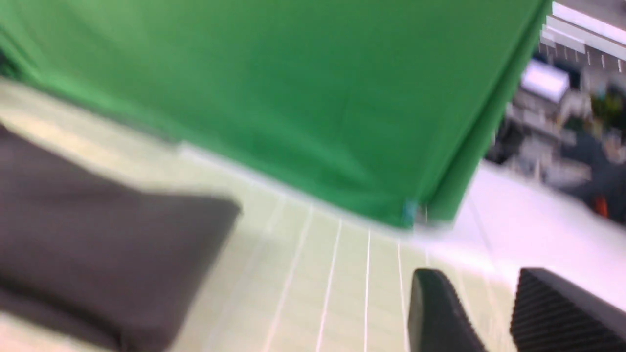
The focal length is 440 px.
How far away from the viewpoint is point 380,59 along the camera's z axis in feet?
2.119

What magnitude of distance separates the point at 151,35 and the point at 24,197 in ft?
1.231

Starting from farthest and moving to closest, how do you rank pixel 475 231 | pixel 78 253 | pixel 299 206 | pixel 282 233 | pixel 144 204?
1. pixel 475 231
2. pixel 299 206
3. pixel 282 233
4. pixel 144 204
5. pixel 78 253

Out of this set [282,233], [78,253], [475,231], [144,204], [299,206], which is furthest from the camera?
[475,231]

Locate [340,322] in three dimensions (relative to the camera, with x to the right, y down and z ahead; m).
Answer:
(0.019, 0.149, 0.476)

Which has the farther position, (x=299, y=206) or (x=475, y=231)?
(x=475, y=231)

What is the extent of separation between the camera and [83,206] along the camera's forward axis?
1.375 ft

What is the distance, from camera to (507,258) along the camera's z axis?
796mm

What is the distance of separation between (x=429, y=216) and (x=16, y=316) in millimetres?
601

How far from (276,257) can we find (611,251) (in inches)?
36.06

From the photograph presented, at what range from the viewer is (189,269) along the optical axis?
0.407 meters

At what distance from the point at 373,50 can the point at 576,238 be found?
29.07 inches

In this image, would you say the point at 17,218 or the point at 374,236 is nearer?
the point at 17,218

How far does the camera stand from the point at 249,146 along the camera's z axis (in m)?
0.722

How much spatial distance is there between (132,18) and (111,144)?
0.667 ft

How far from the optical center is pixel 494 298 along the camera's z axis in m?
0.647

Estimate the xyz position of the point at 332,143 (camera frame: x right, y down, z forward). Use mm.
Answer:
(17, -64, 702)

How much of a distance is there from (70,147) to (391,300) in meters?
0.458

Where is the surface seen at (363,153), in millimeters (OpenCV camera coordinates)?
(65, -48, 699)

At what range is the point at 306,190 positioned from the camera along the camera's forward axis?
2.359ft

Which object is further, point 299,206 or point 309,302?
point 299,206

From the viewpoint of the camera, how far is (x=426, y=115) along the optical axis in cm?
66.4

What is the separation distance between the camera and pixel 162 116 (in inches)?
28.73
